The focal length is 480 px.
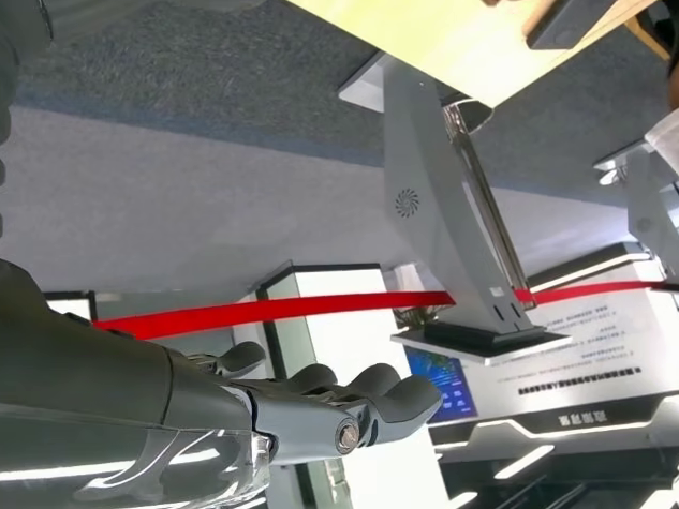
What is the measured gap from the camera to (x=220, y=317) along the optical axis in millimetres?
1001

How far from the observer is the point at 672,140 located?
2.747ft

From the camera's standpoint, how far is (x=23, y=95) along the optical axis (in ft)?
4.540

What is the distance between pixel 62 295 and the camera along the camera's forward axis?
3125 millimetres
